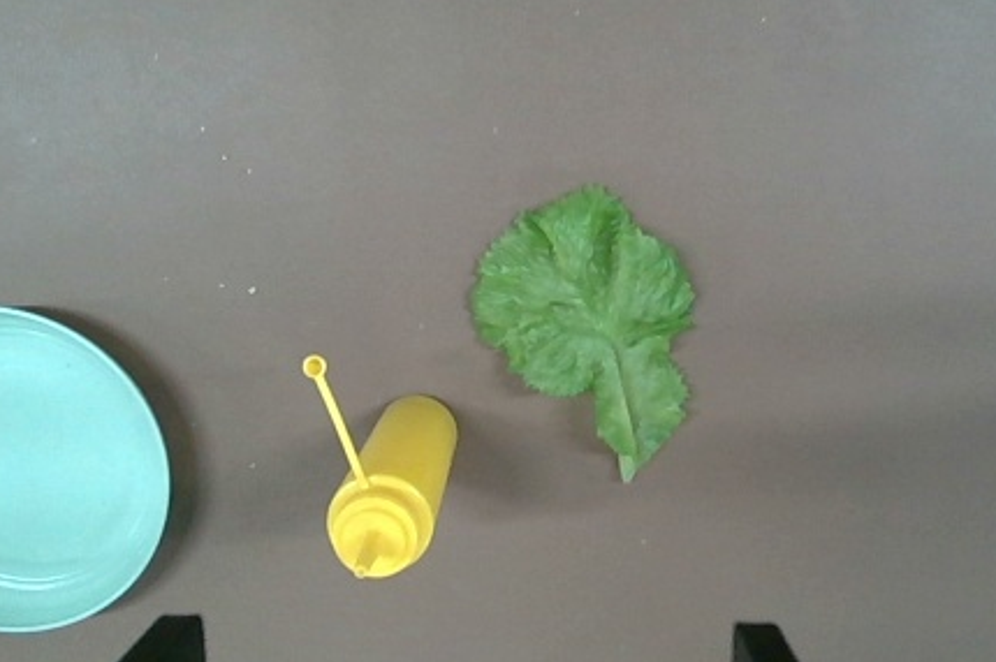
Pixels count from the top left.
<question>Before I do anything, I need to know how wide the leaf is.
(1) 0.145 m
(2) 0.291 m
(3) 0.072 m</question>
<answer>(1) 0.145 m</answer>
<question>From where this photo was taken, how far away is the leaf?
(1) 0.516 m
(2) 0.245 m</question>
<answer>(1) 0.516 m</answer>
<question>The yellow squeeze bottle is how far from the camera?
(1) 0.561 m
(2) 0.799 m
(3) 0.276 m
(4) 0.394 m</question>
<answer>(4) 0.394 m</answer>
